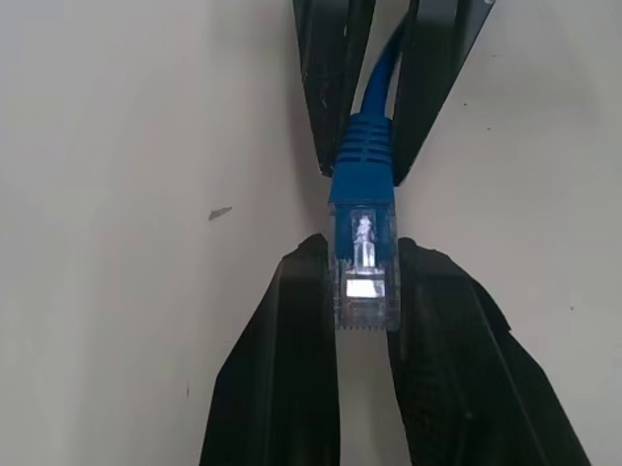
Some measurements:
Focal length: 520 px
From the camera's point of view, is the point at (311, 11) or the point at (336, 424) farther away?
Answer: the point at (311, 11)
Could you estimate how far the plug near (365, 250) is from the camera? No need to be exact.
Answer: 3 inches
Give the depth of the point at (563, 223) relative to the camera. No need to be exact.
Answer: 5 inches
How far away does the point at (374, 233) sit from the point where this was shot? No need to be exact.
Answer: 3 inches
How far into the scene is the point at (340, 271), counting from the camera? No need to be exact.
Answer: 3 inches
